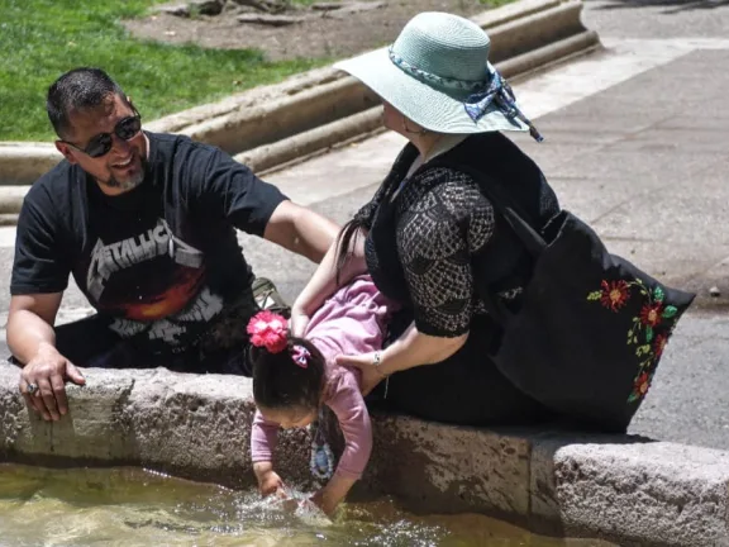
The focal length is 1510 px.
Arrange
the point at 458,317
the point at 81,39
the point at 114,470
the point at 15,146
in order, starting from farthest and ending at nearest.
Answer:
the point at 81,39, the point at 15,146, the point at 114,470, the point at 458,317

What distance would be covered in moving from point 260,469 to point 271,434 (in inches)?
3.8

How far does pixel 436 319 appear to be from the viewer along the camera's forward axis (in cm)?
361

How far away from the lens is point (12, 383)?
4302mm

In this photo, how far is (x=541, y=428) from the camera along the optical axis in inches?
150

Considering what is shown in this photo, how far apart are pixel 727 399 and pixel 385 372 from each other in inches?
61.3

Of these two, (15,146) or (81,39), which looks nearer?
(15,146)

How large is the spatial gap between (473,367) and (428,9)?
836 cm

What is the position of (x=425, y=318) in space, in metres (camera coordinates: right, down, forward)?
(0.15, 0.11, 3.62)

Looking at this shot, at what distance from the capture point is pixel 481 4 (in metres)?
12.0

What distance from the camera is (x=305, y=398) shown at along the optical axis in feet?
12.0

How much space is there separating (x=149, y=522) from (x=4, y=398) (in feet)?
1.99

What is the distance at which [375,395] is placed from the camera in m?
3.95

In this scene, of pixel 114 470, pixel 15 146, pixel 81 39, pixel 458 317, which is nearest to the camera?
pixel 458 317

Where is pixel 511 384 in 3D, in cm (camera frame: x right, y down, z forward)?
(37, 28, 377)

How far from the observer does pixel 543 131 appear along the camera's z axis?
9.23m

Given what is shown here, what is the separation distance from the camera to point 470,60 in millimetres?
3702

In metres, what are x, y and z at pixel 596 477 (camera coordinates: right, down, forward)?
(0.54, 0.48, 3.55)

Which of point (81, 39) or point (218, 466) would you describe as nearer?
point (218, 466)

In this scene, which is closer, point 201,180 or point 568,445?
point 568,445

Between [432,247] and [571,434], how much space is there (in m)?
0.61

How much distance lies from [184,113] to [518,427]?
201 inches

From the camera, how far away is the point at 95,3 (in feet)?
39.1
